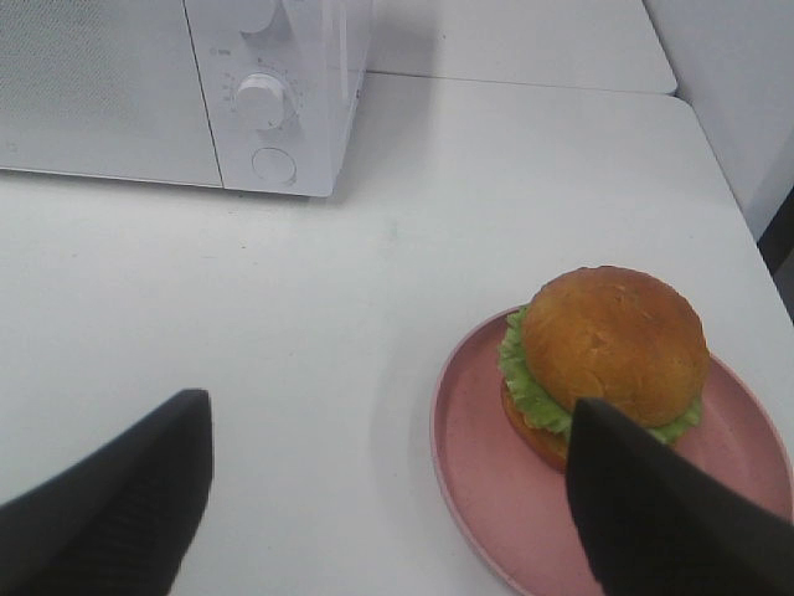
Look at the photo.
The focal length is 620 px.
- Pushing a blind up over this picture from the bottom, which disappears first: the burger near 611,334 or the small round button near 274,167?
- The burger
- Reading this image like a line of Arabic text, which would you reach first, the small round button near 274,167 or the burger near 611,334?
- The burger
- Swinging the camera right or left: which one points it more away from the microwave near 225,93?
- Right
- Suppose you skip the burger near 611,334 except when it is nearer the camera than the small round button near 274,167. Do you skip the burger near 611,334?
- No
